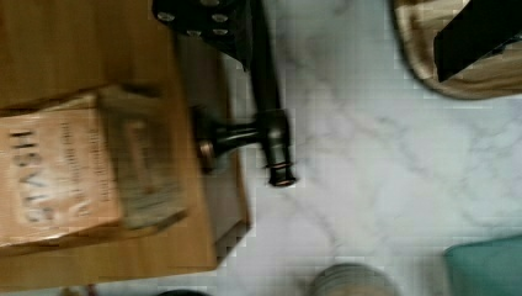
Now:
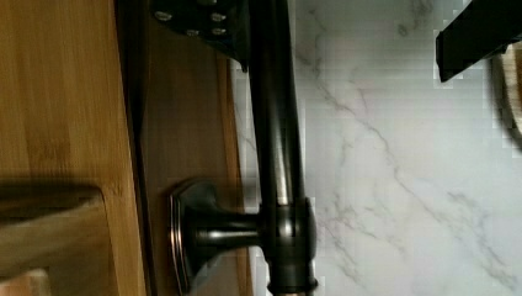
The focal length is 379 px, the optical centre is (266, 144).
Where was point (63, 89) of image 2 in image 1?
[130, 36]
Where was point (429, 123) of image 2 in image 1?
[360, 71]
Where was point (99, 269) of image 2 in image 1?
[164, 139]
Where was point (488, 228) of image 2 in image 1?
[405, 138]
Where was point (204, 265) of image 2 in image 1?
[220, 158]
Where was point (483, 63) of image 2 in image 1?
[392, 28]
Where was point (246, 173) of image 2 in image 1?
[236, 118]
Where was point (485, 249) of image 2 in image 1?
[405, 153]
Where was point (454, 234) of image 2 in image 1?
[384, 145]
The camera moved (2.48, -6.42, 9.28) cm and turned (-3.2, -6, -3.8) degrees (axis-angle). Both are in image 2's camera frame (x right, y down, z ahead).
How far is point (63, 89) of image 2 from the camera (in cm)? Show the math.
Match in image 1: (130, 36)
Lens distortion: small
With the camera's turn undone = (130, 36) rotated by (3.2, 6, 3.8) degrees = (179, 9)
Shift in x = 179 − 63 = 116 px
Pixels from centre = 179 − 266 = -87 px
Depth = (focal length × move right − pixels from centre × move ahead) ÷ shift = (379 × 2.48 − (-87) × 9.28) ÷ 116 = (939.92 − (-807.36)) ÷ 116 = 1747.28 ÷ 116 = 15.1 cm
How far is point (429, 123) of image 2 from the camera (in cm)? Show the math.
Match in image 1: (360, 71)
Lens distortion: small
With the camera's turn undone = (360, 71) rotated by (3.2, 6, 3.8) degrees = (410, 54)
Shift in y = 54 − 123 = -69 px
Pixels from centre = 54 − 144 = -90 px
Depth = (focal length × move down − pixels from centre × move ahead) ÷ shift = (379 × (-6.42) − (-90) × 9.28) ÷ (-69) = (-2433.18 − (-835.2)) ÷ (-69) = -1597.98 ÷ (-69) = 23.2 cm
